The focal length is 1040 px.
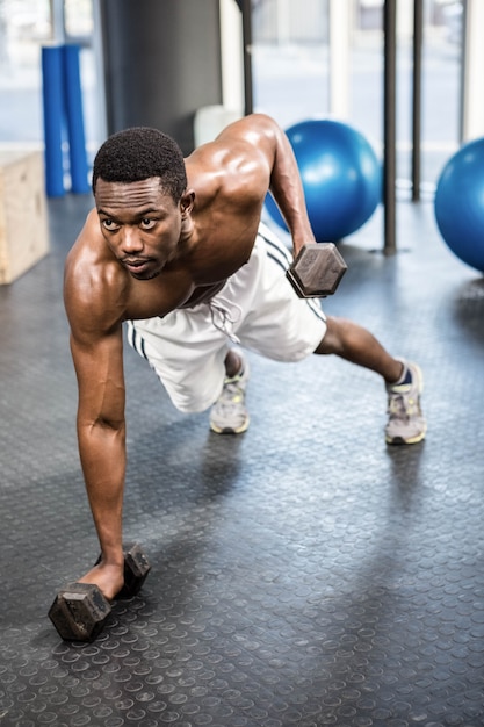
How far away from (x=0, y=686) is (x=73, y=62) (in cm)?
487

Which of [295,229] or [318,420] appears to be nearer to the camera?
[295,229]

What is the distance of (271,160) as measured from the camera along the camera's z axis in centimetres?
185

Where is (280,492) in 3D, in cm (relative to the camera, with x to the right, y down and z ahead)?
(8, 28, 227)

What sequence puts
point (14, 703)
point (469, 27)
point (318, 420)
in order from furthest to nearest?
1. point (469, 27)
2. point (318, 420)
3. point (14, 703)

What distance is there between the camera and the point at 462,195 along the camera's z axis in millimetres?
3762

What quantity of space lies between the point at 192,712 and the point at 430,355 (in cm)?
183

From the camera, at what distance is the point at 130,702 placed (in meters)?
1.57

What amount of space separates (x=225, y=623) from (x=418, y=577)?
1.24 feet

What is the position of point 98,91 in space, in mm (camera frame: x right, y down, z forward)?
(-909, -1719, 6547)

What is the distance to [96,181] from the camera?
4.88ft

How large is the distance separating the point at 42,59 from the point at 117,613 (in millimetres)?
4675

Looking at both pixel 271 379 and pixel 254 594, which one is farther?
pixel 271 379

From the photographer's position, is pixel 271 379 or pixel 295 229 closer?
pixel 295 229

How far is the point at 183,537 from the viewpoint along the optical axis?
6.89 ft

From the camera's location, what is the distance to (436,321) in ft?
11.6

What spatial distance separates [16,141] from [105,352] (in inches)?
265

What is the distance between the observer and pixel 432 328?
3449mm

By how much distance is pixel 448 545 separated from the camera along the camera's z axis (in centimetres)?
202

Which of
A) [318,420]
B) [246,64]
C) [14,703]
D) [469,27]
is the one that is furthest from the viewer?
[469,27]

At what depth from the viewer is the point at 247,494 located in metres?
2.28

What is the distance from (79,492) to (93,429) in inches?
24.2

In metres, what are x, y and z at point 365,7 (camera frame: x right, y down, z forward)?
(0.87, -2.51, 7.33)
